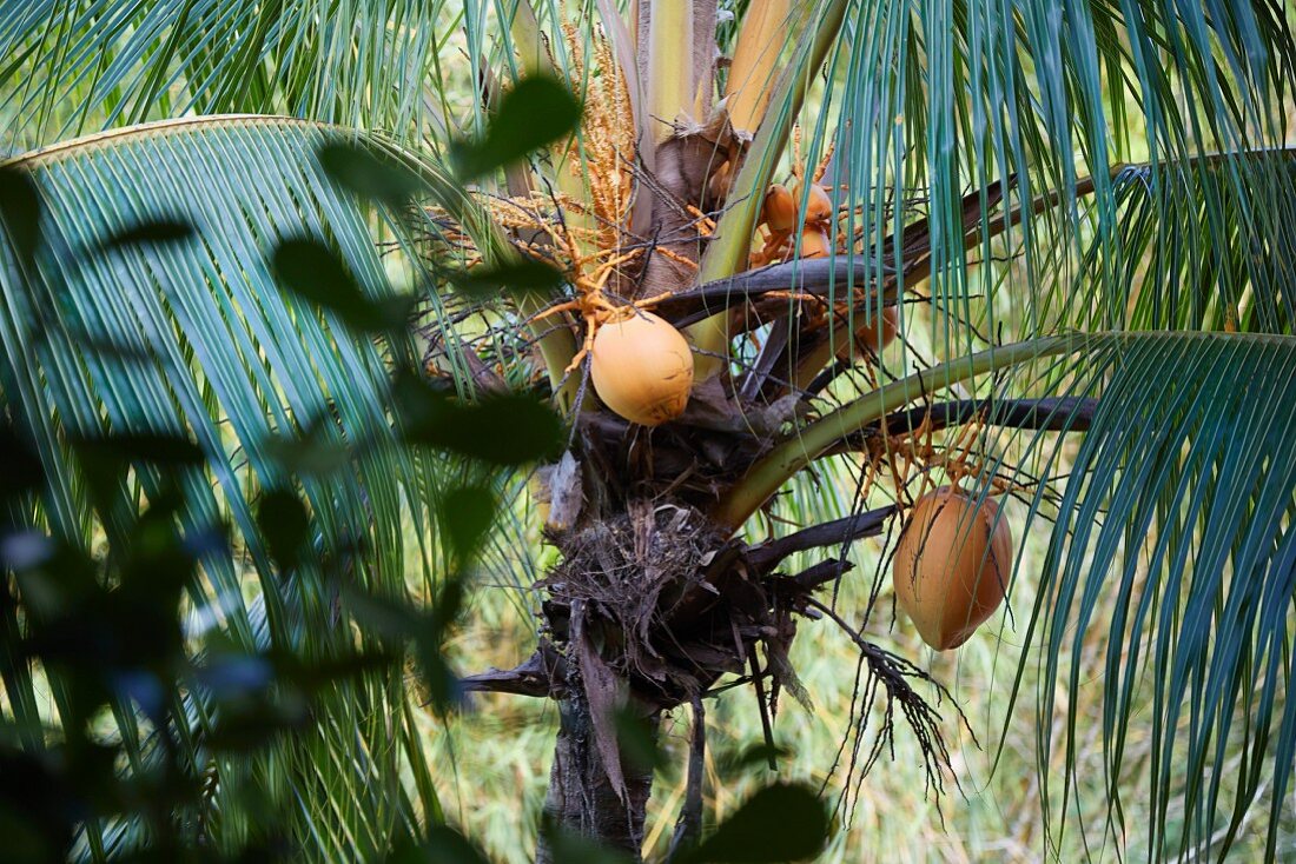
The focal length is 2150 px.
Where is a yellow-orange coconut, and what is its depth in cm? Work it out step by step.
Location: (951, 566)
Edge pixels: (941, 650), (960, 491)
Size in pixels = sqrt((960 - 941)**2 + (650 - 491)**2) = 160 px
True size ~ 21.2 cm
Depth = focal length * true size / size in pixels = 2150 * 21.2 / 160 = 284.9 cm
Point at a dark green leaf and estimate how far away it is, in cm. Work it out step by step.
Location: (480, 424)
Edge pixels: (398, 407), (561, 440)
Size in pixels = sqrt((561 - 398)**2 + (440 - 407)**2) = 166 px
True size ~ 10.7 cm
Depth = focal length * true size / size in pixels = 2150 * 10.7 / 166 = 138.6 cm
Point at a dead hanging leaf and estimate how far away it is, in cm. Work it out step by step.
Location: (600, 698)
Edge pixels: (574, 600), (623, 799)
Size in pixels = sqrt((623 - 574)**2 + (799 - 600)**2) = 205 px
True size ~ 27.8 cm
Depth = focal length * true size / size in pixels = 2150 * 27.8 / 205 = 291.6 cm
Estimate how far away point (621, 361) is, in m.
2.751
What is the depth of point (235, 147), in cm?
253.9
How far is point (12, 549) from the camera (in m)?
1.395
